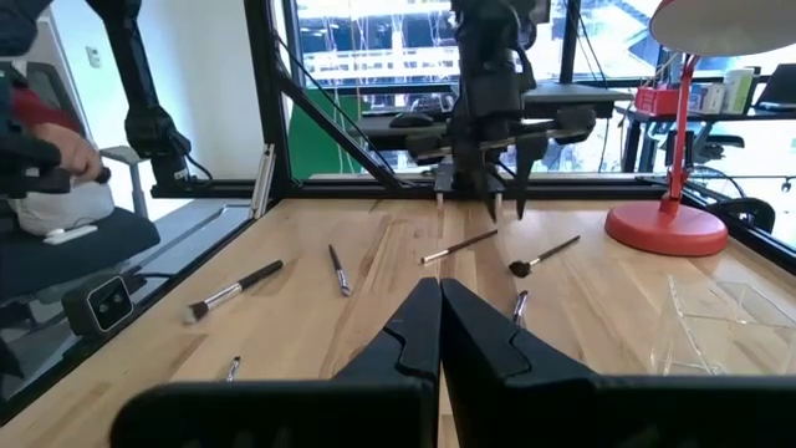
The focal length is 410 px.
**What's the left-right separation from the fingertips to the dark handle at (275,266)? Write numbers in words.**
Left eighteen centimetres.

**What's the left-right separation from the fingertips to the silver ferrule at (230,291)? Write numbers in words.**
Left twenty-one centimetres.

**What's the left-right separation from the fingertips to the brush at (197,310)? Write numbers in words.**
Left twenty-three centimetres.

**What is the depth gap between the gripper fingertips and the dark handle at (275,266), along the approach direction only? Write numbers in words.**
Thirty-six centimetres.

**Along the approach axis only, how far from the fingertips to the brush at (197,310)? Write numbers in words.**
Twenty-six centimetres.

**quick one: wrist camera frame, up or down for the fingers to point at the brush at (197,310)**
Down.

